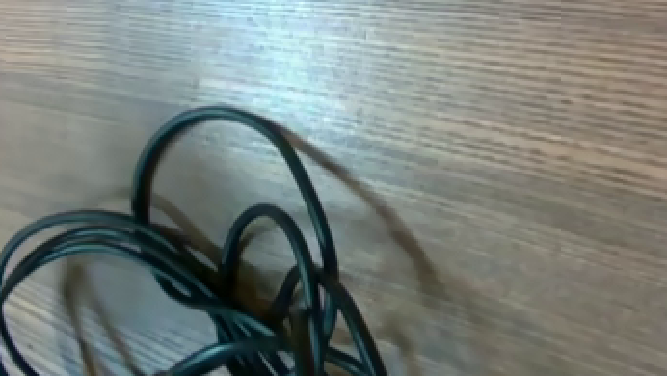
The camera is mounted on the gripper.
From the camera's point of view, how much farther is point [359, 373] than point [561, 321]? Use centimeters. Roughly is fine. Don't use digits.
three centimetres

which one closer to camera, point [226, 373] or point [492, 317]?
point [492, 317]

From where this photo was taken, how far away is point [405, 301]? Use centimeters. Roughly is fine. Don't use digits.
twenty-five centimetres

